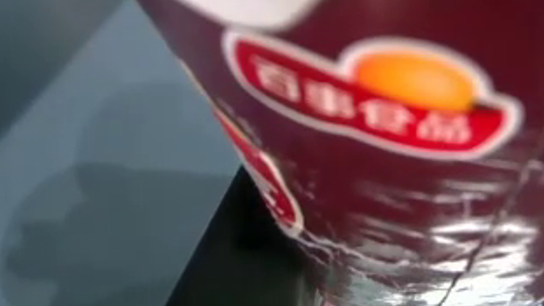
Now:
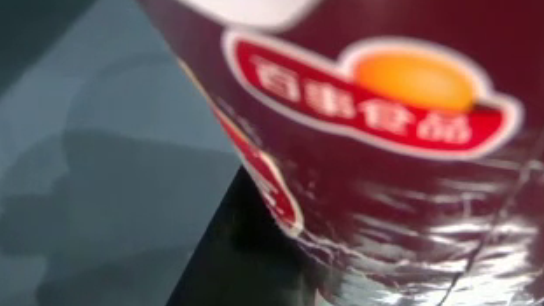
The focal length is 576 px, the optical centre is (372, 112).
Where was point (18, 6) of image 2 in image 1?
[21, 41]
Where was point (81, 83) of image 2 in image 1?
[86, 115]
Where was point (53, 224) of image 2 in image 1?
[63, 258]
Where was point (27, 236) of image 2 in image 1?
[38, 272]
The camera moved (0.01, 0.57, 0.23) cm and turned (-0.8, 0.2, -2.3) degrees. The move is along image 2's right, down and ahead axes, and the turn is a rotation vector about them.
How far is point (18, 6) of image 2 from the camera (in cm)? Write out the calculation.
Match in image 1: (21, 41)
Lens distortion: small
Corrected for the turn = (21, 41) rotated by (0.8, -0.2, 2.3) degrees = (21, 19)
Shift in y = 19 - 6 = 13 px
Pixels from centre = 19 - 112 = -93 px
Depth = (focal length * move down - pixels from centre * move ahead) / shift = (576 * 0.57 - (-93) * 0.23) / 13 = (328.32 - (-21.39)) / 13 = 349.71 / 13 = 26.9 cm
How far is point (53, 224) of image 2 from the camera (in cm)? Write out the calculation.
Match in image 1: (63, 258)
Lens distortion: small
Corrected for the turn = (63, 258) rotated by (0.8, -0.2, 2.3) degrees = (56, 237)
Shift in y = 237 - 224 = 13 px
Pixels from centre = 237 - 112 = 125 px
Depth = (focal length * move down - pixels from centre * move ahead) / shift = (576 * 0.57 - 125 * 0.23) / 13 = (328.32 - 28.75) / 13 = 299.57 / 13 = 23.0 cm
